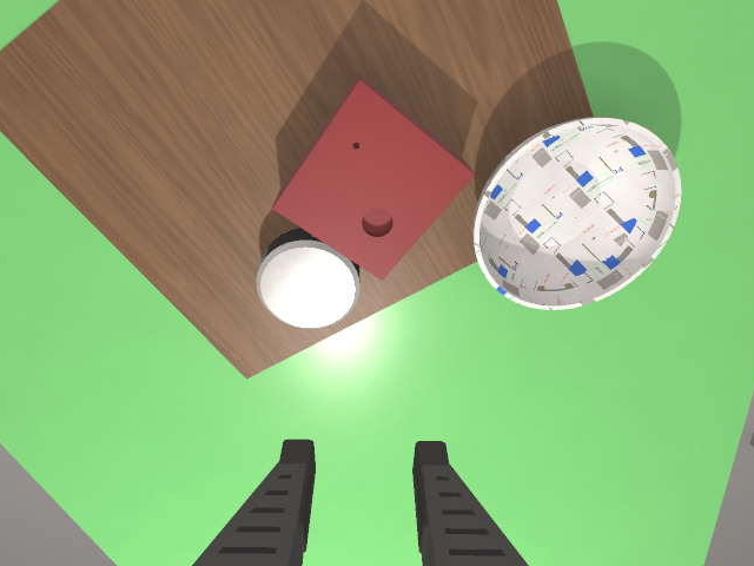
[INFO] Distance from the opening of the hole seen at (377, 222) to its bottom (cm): 0.7
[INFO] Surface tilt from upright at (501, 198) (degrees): 57
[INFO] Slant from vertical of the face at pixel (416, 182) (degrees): 90
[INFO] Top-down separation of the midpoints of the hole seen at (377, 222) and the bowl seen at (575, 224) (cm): 14.9
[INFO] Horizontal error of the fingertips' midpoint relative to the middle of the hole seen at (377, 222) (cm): 2.3
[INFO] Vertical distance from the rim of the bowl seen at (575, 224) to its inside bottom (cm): 4.1
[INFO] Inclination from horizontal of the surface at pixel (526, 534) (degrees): 0
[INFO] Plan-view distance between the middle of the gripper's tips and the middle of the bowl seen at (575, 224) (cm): 16.4
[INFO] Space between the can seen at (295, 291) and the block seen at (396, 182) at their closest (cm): 0.5
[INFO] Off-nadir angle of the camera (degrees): 30
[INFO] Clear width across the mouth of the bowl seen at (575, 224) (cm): 14.5
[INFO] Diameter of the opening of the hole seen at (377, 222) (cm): 2.3
